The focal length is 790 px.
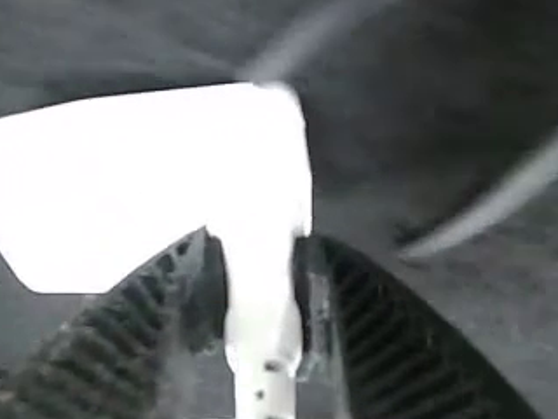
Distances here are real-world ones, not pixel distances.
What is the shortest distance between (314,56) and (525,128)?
1.34 inches

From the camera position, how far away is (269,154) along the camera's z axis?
12.1 cm

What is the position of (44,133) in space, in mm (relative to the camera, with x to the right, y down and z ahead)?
(-37, -12, 127)

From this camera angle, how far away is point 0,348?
9.02 inches

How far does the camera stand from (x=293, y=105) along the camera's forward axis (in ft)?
0.38

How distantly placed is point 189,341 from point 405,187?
0.05 m

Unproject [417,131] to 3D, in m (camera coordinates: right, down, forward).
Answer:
(0.021, -0.012, 0.120)

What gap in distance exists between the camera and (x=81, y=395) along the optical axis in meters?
0.10

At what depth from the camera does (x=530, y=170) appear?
0.12 metres

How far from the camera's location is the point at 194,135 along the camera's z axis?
0.12m

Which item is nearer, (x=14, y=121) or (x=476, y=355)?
(x=476, y=355)

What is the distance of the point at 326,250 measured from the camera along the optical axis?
12.5 cm

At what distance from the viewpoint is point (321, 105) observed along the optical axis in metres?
0.12

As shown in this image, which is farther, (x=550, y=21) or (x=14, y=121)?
(x=14, y=121)

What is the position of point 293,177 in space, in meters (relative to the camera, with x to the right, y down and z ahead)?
(0.002, -0.005, 0.123)

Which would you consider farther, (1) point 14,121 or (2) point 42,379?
(1) point 14,121

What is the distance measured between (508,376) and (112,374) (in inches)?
5.32

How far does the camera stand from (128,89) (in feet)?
0.39
